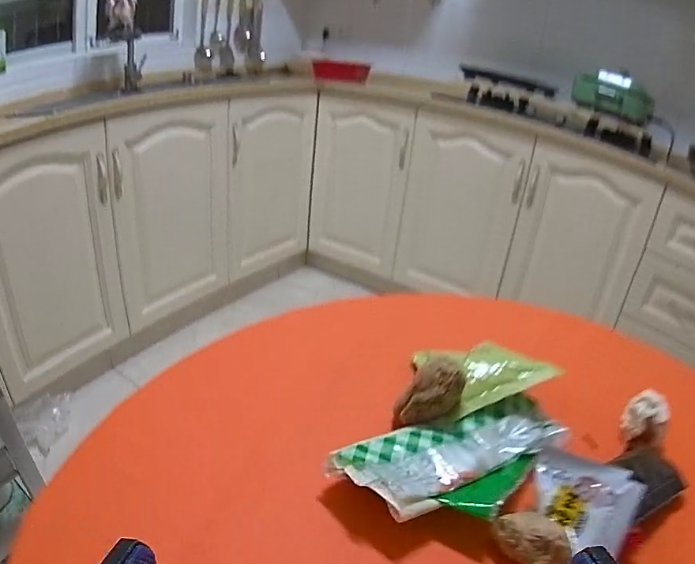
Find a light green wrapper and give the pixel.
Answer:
[500, 373]

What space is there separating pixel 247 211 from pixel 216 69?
80.6cm

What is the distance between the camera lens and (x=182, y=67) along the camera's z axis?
1.812 meters

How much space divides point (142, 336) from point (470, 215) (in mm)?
1144

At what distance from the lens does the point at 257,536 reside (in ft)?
0.903

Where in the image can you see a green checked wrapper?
(421,460)

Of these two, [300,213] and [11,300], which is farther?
[300,213]

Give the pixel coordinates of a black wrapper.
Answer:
(654, 479)

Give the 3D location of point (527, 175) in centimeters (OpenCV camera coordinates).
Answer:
(55.4, -35.2, 144.5)

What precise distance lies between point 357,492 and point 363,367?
14.7 cm

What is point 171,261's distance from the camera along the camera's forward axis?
4.832 ft

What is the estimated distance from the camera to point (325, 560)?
26.5 centimetres

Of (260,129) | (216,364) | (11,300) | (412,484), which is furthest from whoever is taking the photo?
(260,129)

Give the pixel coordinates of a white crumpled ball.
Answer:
[646, 412]

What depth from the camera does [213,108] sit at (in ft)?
4.626

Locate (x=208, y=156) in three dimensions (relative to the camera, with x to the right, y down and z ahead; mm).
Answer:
(-425, -402, 1453)

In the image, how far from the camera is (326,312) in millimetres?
530

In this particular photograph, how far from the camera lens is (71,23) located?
4.785 feet

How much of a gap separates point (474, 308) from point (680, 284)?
102.5 centimetres

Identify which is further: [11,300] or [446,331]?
[11,300]

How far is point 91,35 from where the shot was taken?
1.526 meters
